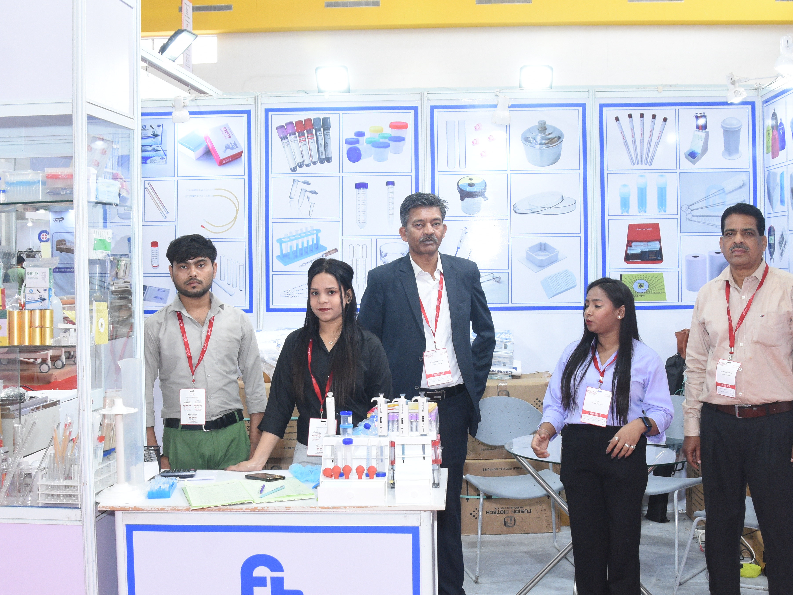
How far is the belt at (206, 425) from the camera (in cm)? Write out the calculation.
Edges: (163, 427), (243, 417)
Physical size ≈ 31.4 cm
Size in pixels = √((243 - 163)² + (427 - 417)²) = 81 px
Focal length ≈ 990 px
Distance = focal length × physical size / size in pixels = 990 × 31.4 / 81 = 383.8 cm
